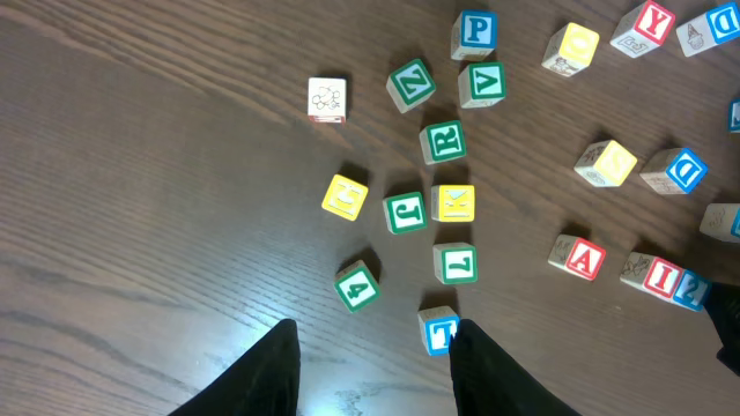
aligned with the yellow block near (342, 200) within 2 in? No.
How far in front of the tool tip does the yellow block near (342, 200) sit along the gripper's pointing direction, ignoring sideways offset? [inches] 8.1 in.
What depth would a depth sensor at the camera report for the red-edged block near (664, 275)? [inches] 12.9 in.
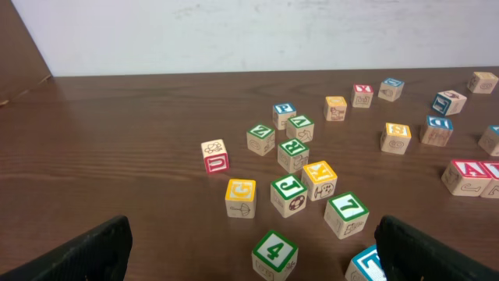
How far in front of the tool tip does the arrow block near (466, 178) sit along the gripper's pointing direction, ignoring sideways offset? [inches] 6.2 in.
What depth would a depth sensor at the camera report for the red-edged block near (487, 194)? [inches] 11.2 in.
